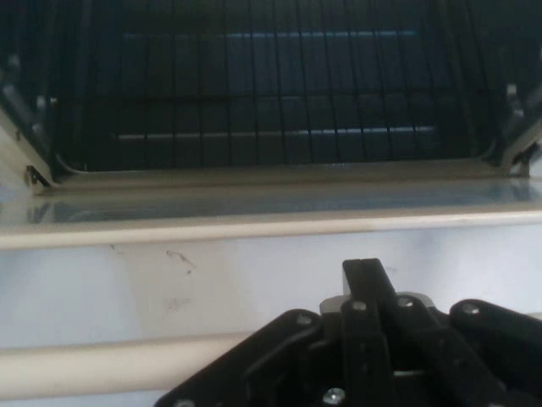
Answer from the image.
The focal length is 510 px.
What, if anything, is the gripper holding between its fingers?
The gripper does not appear to be holding anything.
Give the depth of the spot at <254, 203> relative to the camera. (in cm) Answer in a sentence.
The distance from the camera to the spot at <254, 203> is 42.3 cm.
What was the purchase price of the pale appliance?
The photo cannot tell that.
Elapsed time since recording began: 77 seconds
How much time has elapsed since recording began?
77 seconds
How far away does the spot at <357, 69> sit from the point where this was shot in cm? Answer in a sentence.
From the viewpoint of this photo, the spot at <357, 69> is 49.6 cm away.
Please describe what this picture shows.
A black gripper is positioned in front of a pale appliance resembling an oven, with a wire rack visible in its dark interior and a cream bar running across the lower part of the view.
